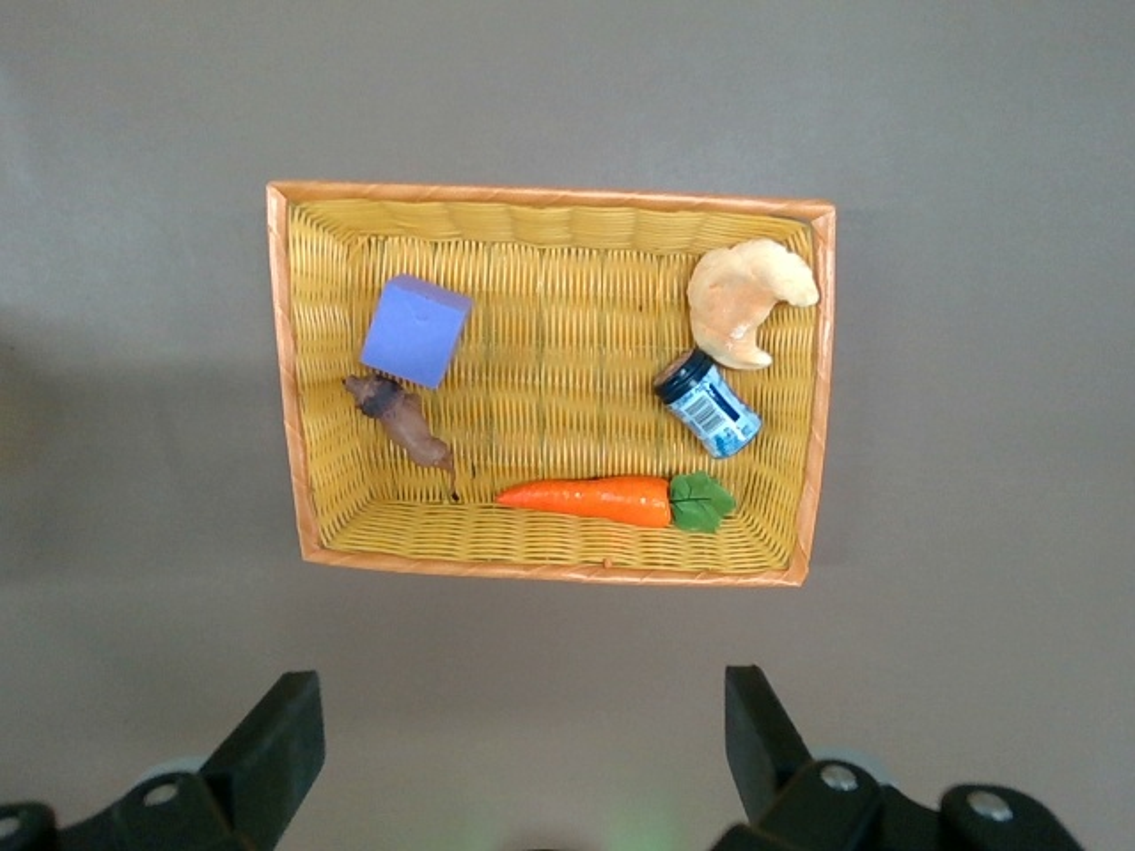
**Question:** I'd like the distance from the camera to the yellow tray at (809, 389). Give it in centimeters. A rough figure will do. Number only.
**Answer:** 50

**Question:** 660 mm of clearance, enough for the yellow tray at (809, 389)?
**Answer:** yes

